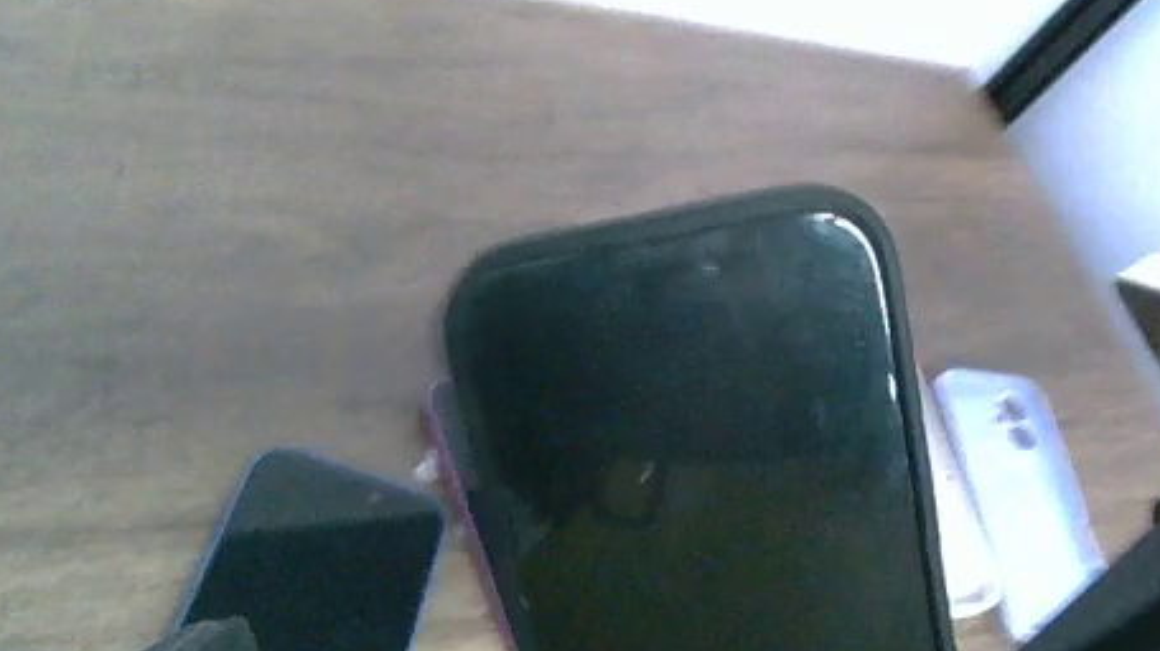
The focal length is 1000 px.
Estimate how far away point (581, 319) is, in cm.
15.9
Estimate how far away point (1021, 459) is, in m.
0.555
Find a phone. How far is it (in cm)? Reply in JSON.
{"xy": [688, 385], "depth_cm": 16.1}
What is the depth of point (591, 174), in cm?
51.8
